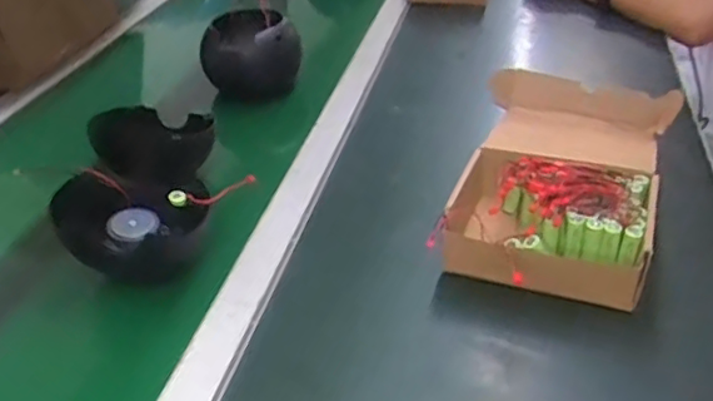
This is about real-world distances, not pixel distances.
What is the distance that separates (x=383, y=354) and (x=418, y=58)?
1.854 ft

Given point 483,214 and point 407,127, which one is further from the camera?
point 407,127

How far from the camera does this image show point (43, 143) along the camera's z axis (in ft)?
3.487

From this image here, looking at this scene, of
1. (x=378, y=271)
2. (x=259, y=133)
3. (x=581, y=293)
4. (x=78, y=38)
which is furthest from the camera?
(x=78, y=38)

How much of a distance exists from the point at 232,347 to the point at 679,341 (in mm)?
347

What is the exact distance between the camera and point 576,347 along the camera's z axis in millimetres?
552

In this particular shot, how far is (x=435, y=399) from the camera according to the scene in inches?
20.25

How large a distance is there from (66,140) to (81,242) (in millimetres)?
544

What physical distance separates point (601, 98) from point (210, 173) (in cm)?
53.2

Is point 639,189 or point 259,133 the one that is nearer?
point 639,189

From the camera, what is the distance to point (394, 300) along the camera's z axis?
0.664 meters

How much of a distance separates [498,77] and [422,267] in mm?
256

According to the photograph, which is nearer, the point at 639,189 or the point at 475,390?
the point at 475,390

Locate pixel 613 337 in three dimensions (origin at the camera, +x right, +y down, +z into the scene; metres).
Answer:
(0.199, 0.106, 0.556)

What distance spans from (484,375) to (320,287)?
18.4 cm

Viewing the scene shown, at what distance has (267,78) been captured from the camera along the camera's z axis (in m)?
0.936

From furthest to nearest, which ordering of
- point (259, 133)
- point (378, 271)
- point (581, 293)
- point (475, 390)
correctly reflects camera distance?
1. point (259, 133)
2. point (378, 271)
3. point (581, 293)
4. point (475, 390)

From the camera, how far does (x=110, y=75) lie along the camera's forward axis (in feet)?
3.959

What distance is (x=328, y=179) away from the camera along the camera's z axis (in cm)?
73.3

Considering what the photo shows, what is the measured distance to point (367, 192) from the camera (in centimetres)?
73.5

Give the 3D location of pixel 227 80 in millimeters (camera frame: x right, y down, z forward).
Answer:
(-169, -156, 937)

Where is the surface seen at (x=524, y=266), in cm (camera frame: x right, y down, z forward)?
(13.0, 5.1, 55.4)

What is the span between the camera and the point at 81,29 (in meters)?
1.136
